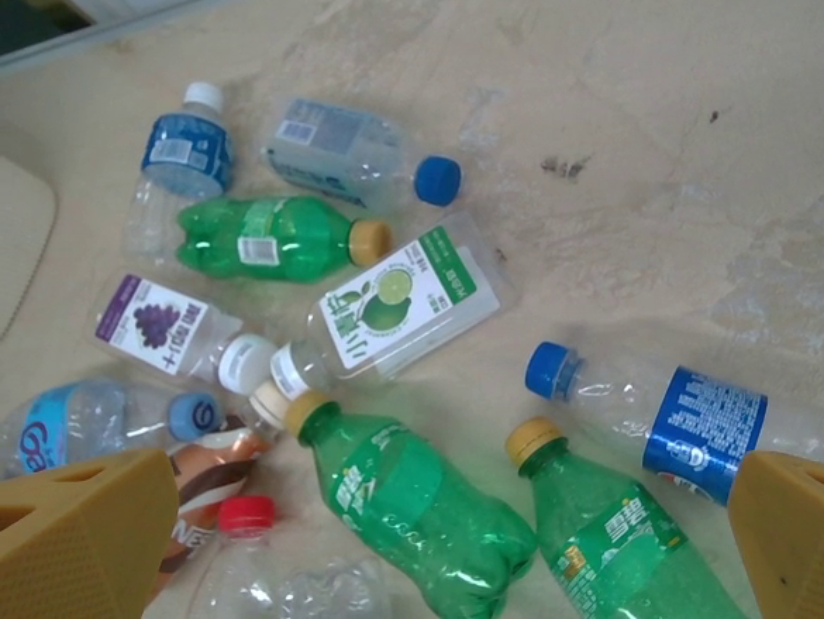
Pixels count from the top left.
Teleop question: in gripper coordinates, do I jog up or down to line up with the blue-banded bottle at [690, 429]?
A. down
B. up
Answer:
A
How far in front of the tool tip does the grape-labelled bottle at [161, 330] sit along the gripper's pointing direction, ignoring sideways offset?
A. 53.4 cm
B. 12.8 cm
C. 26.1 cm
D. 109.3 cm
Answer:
C
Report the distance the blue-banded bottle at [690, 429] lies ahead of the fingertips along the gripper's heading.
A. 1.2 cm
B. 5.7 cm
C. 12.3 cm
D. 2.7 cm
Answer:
C
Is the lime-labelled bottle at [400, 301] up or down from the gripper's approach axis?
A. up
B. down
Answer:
B
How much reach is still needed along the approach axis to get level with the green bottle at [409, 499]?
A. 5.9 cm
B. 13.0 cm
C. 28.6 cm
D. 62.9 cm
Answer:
B
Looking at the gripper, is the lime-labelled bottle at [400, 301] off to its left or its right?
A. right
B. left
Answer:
B
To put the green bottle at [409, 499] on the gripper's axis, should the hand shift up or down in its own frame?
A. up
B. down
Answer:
B
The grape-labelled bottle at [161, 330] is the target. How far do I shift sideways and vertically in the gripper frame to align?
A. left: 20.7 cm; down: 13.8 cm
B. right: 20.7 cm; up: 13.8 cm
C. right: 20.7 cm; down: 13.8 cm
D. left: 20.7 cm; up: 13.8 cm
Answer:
A
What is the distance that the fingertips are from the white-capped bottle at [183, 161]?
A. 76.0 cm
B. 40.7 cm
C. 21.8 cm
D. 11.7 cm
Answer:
B
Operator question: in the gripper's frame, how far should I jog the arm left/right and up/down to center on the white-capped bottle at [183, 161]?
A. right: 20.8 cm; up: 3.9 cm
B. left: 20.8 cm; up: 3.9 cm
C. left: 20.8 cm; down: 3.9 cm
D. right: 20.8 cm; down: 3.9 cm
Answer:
C
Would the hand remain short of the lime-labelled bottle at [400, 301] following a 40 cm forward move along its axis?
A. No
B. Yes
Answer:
A
